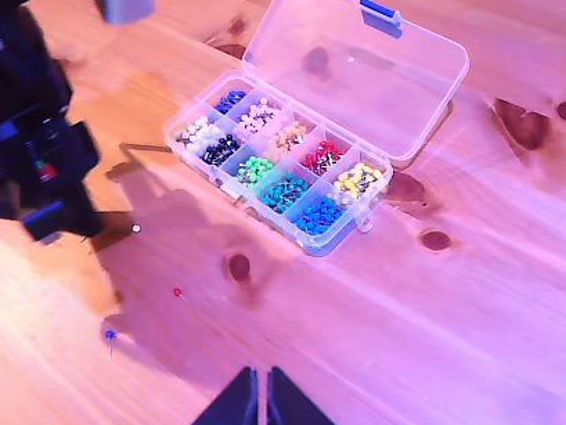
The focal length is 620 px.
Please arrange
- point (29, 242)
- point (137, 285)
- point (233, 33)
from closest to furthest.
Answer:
point (137, 285)
point (29, 242)
point (233, 33)

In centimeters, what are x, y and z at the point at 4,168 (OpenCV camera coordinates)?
(-11.5, -1.8, 25.6)

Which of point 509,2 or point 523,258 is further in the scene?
point 509,2

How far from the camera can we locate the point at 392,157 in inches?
13.72

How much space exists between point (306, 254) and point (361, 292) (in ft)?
0.120

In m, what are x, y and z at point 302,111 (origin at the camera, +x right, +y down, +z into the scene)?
(0.011, -0.058, 0.369)

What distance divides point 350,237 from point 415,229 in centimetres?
3.3

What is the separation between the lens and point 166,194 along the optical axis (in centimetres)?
36.5

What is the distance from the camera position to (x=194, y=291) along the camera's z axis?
1.070 feet

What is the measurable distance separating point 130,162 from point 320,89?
0.125 m

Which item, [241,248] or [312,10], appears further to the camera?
[312,10]

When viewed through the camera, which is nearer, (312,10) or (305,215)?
(305,215)

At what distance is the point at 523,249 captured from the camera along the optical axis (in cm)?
31.3

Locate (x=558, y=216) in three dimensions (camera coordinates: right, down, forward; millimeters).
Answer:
(136, 2, 320)

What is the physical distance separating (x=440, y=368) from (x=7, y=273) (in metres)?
0.241

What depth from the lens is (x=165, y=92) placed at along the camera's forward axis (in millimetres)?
413

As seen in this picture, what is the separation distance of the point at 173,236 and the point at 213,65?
0.132 m

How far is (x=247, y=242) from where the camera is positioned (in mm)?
338

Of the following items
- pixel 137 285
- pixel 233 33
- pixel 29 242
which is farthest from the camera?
pixel 233 33

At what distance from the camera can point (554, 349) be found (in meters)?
0.283

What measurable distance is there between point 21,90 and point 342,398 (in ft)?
0.632

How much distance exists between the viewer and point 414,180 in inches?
13.58

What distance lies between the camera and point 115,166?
0.383 meters
